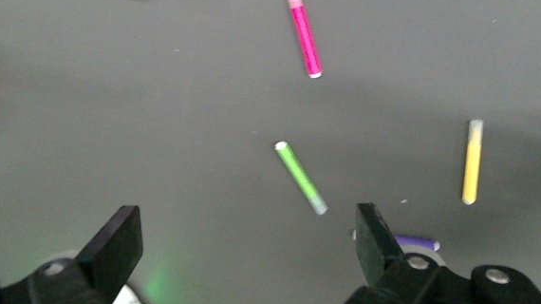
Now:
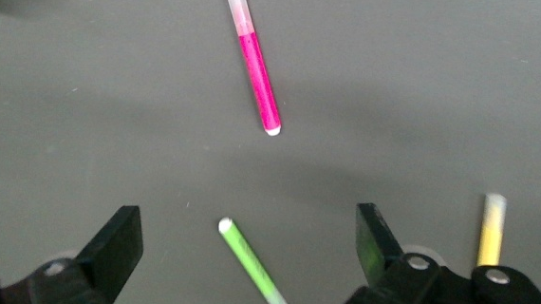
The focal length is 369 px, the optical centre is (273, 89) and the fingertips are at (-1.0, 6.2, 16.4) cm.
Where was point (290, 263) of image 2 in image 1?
[327, 173]
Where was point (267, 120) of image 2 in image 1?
[311, 67]
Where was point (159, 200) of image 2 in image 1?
[233, 130]
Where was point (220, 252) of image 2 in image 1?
[276, 165]
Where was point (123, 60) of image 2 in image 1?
[210, 28]
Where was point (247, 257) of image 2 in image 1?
[296, 169]
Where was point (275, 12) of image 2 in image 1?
out of view
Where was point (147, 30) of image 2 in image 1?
[227, 7]
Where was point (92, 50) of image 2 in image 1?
[189, 22]
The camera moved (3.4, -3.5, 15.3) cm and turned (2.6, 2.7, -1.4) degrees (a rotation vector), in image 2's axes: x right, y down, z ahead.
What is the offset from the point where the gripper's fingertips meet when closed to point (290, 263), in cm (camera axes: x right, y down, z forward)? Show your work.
In image 1: (327, 173)
Lens distortion: small
With the camera's turn undone = (327, 173) rotated by (-2.6, -2.7, 1.4) degrees = (308, 191)
Parallax in y = 191 - 263 = -72 px
Pixels from centre = 191 - 89 = 102 px
Depth = (focal length * move down - pixels from centre * move ahead) / parallax = (369 * (-3.5) - 102 * 15.3) / (-72) = (-1291.5 - 1560.6) / (-72) = -2852.1 / (-72) = 39.6 cm
Right of the camera = (x - centre x) * depth / focal length = (290 - 273) * 39.6 / 369 = 1.8 cm
Down from the camera = (y - centre y) * depth / focal length = (263 - 89) * 39.6 / 369 = 18.7 cm
Offset = (right, down, depth) - fingertips = (1.8, 18.7, 39.6) - (-1.0, 6.2, 16.4) = (2.8, 12.5, 23.2) cm
If I closed now, would that point be between the fingertips? no
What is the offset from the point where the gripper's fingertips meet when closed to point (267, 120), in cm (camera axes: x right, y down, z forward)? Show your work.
In image 1: (311, 67)
Lens distortion: small
With the camera's turn undone = (311, 67) rotated by (-2.6, -2.7, 1.4) degrees = (294, 85)
Parallax in y = 85 - 120 = -35 px
Pixels from centre = 85 - 89 = -4 px
Depth = (focal length * move down - pixels from centre * move ahead) / parallax = (369 * (-3.5) - (-4) * 15.3) / (-35) = (-1291.5 - (-61.2)) / (-35) = -1230.3 / (-35) = 35.2 cm
Right of the camera = (x - centre x) * depth / focal length = (267 - 273) * 35.2 / 369 = -0.6 cm
Down from the camera = (y - centre y) * depth / focal length = (120 - 89) * 35.2 / 369 = 3.0 cm
Offset = (right, down, depth) - fingertips = (-0.6, 3.0, 35.2) - (-1.0, 6.2, 16.4) = (0.4, -3.2, 18.8) cm
If I closed now, would that point be between the fingertips? no
